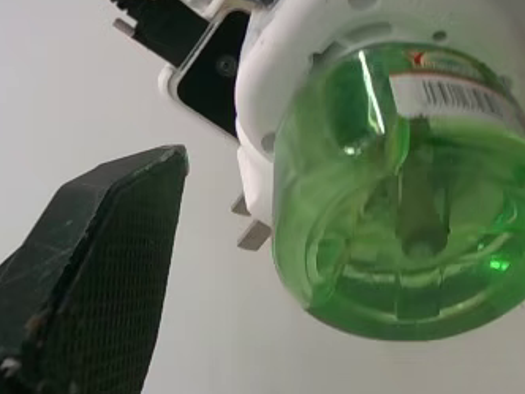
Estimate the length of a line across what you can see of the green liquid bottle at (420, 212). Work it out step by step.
Physical size ≈ 5.5 cm
Endpoints: (420, 45), (420, 339)
Size in the image = 339 - 45 = 294 px
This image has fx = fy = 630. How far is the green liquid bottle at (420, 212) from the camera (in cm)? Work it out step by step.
Depth = focal length * physical size / size in the image = 630 * 5.5 / 294 = 11.8 cm
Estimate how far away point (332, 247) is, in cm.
10.7
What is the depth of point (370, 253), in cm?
11.0
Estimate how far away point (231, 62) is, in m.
0.221
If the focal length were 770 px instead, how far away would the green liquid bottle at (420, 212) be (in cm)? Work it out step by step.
Depth = focal length * physical size / size in the image = 770 * 5.5 / 294 = 14.4 cm
